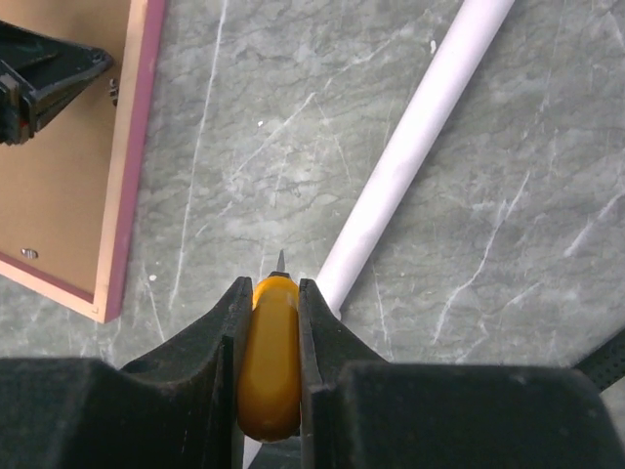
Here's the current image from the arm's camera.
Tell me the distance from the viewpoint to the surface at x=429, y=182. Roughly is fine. 11 inches.
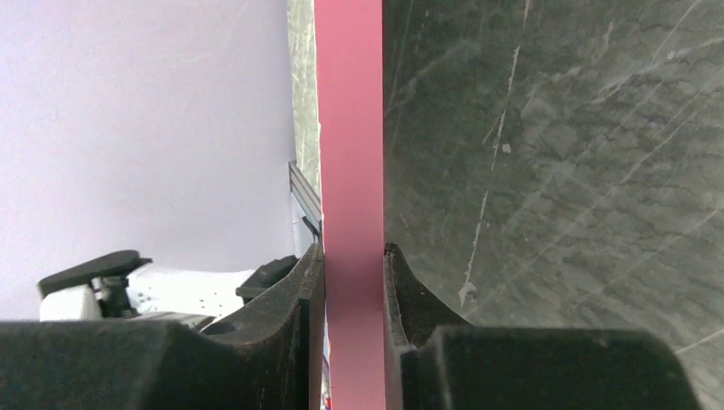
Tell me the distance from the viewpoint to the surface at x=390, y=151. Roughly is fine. 16 inches.
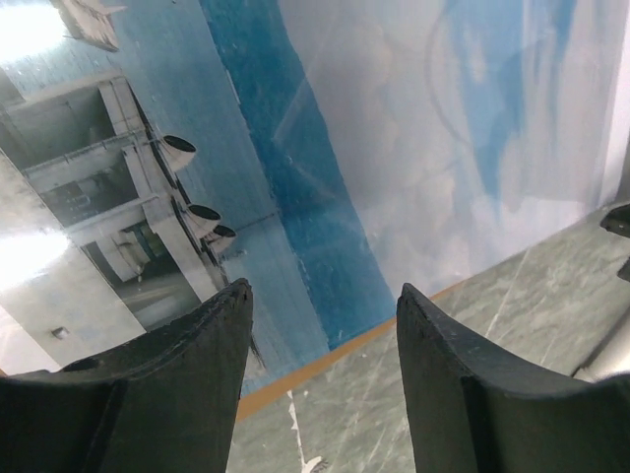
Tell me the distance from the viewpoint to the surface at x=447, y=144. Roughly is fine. 7 inches.
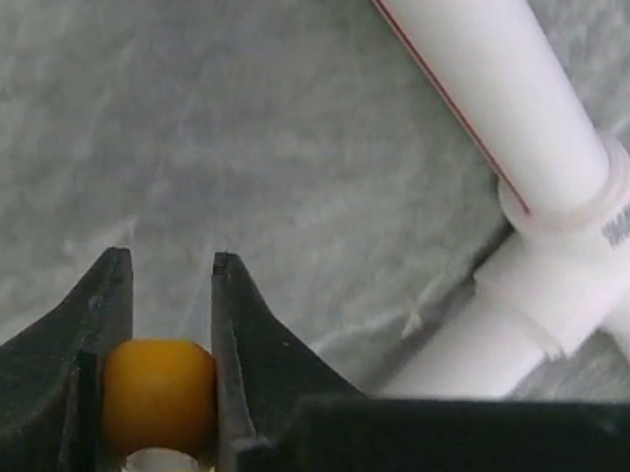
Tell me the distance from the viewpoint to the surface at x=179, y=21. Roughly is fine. 6 inches.
